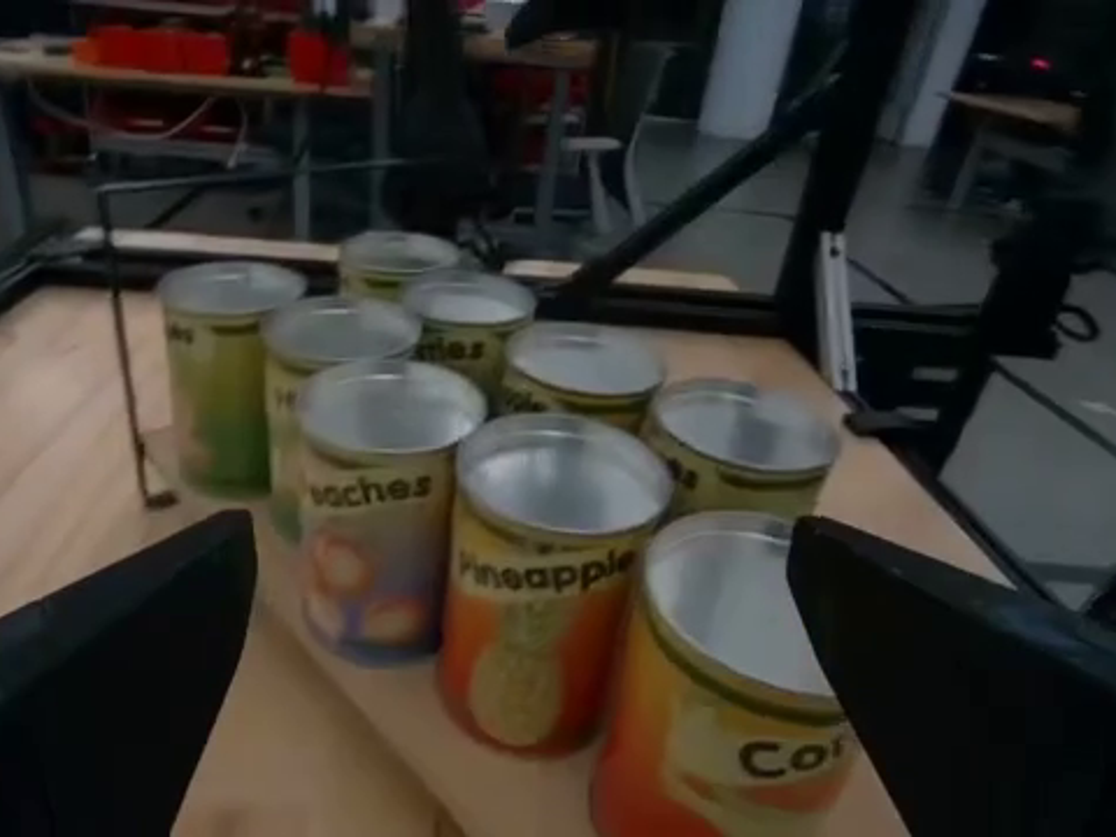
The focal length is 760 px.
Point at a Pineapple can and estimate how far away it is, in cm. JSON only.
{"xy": [563, 480], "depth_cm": 24.2}
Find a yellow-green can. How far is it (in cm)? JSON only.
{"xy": [222, 294], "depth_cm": 34.5}
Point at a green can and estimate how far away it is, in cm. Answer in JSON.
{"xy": [324, 333], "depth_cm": 32.0}
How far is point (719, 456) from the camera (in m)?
0.258
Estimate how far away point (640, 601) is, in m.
0.208
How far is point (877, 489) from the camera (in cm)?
52.7
